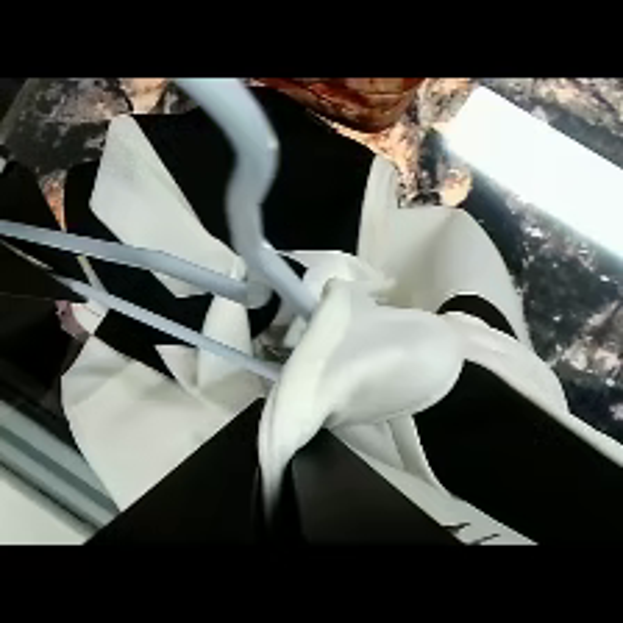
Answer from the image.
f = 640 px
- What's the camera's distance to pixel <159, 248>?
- I'd say 0.423 m.
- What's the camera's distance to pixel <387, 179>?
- I'd say 0.426 m.
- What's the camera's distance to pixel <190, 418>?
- I'd say 0.450 m.
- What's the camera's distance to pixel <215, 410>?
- I'd say 0.446 m.
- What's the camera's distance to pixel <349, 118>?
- I'd say 0.447 m.
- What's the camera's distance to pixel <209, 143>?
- I'd say 0.441 m.
